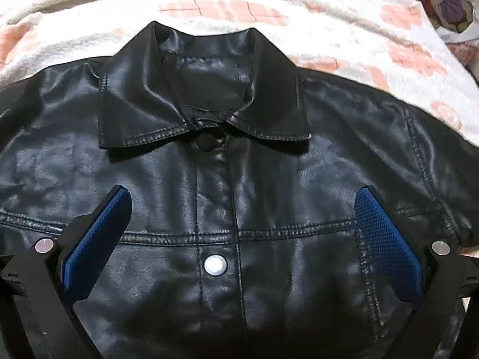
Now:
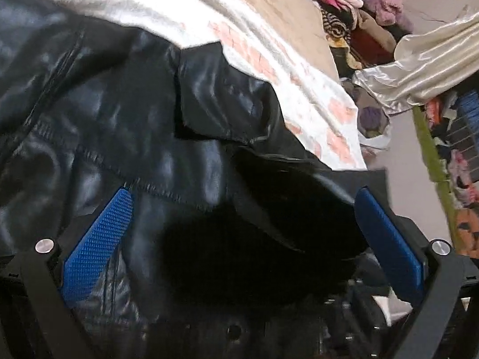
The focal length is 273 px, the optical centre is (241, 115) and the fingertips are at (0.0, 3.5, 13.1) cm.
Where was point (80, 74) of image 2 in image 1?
out of view
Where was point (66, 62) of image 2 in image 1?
out of view
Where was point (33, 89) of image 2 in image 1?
out of view
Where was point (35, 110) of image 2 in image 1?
out of view
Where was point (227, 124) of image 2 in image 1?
[180, 116]
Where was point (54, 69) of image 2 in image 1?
out of view
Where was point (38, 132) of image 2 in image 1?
out of view
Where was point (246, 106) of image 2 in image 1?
[229, 72]
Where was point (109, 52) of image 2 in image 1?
[15, 112]
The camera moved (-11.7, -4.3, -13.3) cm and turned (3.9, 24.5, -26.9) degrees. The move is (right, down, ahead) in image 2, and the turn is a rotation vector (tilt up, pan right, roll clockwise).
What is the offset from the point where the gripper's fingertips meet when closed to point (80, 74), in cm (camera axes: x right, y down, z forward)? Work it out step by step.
In image 1: out of view, so can't triangulate
Depth ≈ 19.5 cm
Right of the camera ≈ -13.3 cm
Down from the camera ≈ -3.4 cm
From the fingertips = (right, down, depth) − fingertips = (-13.3, -3.4, 19.5) − (0.0, 3.5, 13.1) = (-13.3, -6.9, 6.4) cm
Is that point where the fingertips would close? no
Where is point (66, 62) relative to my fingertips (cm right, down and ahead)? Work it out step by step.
In image 1: out of view, so can't triangulate
Depth ≈ 18.2 cm
Right of the camera ≈ -13.9 cm
Down from the camera ≈ -4.2 cm
From the fingertips = (right, down, depth) − fingertips = (-13.9, -4.2, 18.2) − (0.0, 3.5, 13.1) = (-13.9, -7.7, 5.1) cm
Is that point where the fingertips would close? no
